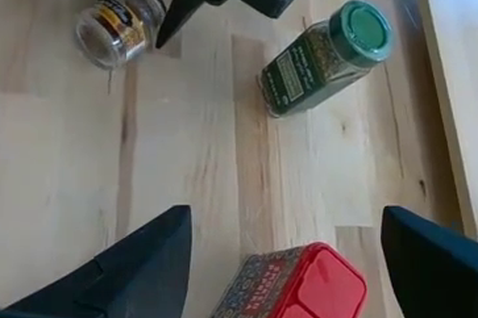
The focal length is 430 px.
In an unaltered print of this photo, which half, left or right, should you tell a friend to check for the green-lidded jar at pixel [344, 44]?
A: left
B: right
B: right
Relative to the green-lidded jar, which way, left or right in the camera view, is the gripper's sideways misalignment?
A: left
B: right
A: left
